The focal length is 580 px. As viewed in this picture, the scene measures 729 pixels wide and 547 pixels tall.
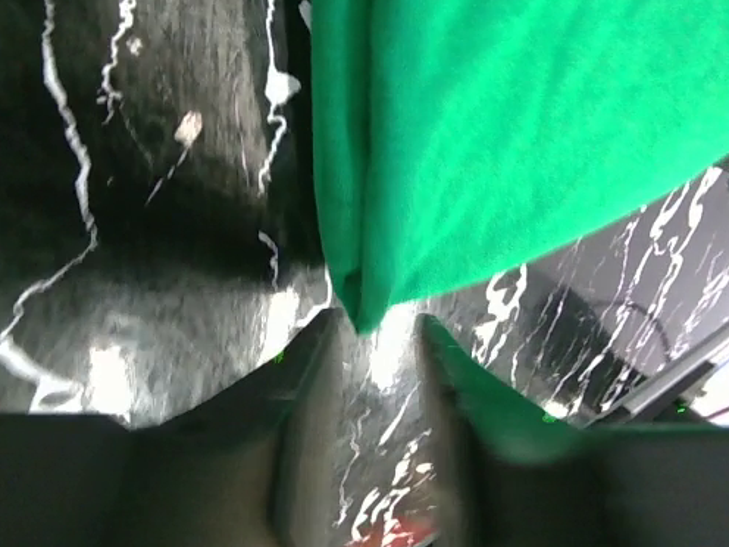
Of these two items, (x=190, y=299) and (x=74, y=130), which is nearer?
(x=74, y=130)

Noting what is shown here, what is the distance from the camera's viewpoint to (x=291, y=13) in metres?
0.112

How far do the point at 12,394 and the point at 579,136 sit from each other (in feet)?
0.461

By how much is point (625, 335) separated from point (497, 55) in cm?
30.0

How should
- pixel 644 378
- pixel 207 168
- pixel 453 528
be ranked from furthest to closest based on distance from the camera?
1. pixel 644 378
2. pixel 207 168
3. pixel 453 528

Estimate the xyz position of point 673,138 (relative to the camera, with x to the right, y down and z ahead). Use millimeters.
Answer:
(92, -40, 165)

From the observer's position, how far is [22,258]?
0.106m

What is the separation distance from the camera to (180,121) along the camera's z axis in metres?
0.110

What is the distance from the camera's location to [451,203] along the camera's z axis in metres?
0.130

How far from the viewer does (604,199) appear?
6.26 inches

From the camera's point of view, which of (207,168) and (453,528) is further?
(207,168)

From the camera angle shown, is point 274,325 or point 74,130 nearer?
point 74,130

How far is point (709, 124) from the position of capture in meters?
0.172

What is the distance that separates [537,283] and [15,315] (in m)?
0.191

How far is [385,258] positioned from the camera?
128mm

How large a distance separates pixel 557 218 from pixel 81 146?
0.375 ft

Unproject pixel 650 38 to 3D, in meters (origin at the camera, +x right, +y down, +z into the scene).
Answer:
(0.073, -0.060, 0.141)

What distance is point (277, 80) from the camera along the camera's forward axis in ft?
0.386

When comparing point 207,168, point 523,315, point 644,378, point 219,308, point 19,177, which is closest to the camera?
point 19,177

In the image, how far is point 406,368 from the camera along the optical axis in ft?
0.697

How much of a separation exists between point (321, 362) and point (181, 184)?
0.046 m

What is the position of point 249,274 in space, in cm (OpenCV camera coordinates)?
(-2.8, 0.0, 14.1)

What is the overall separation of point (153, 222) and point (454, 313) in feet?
0.408
